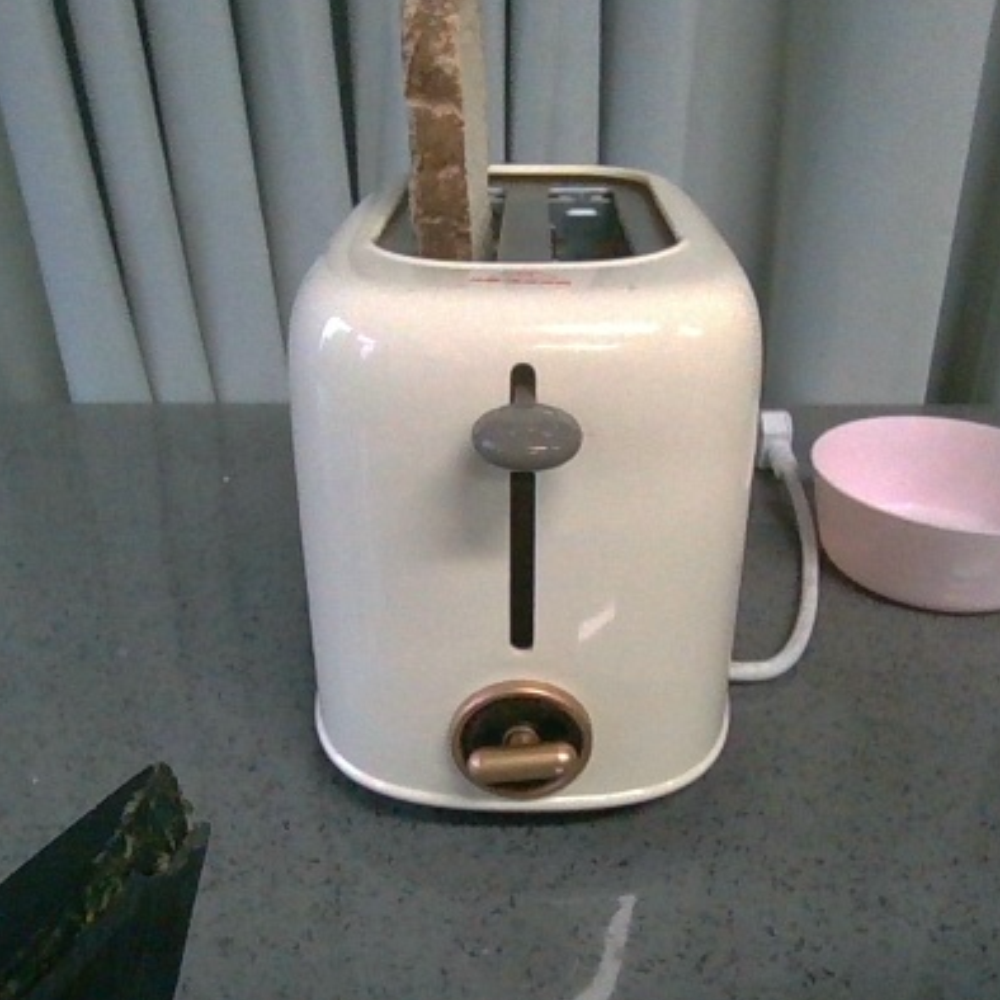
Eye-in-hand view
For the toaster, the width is 12 cm.
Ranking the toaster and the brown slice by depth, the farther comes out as the brown slice.
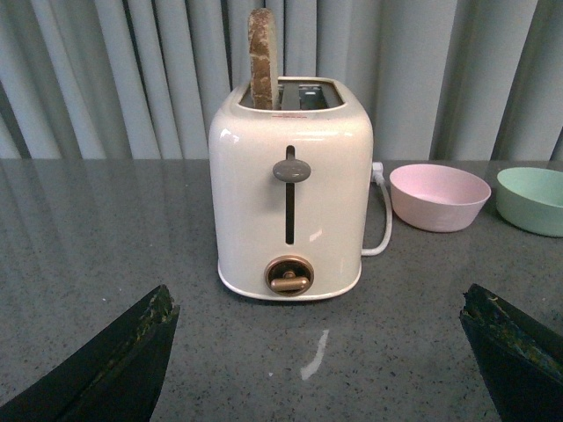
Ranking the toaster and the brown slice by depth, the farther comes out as the brown slice.
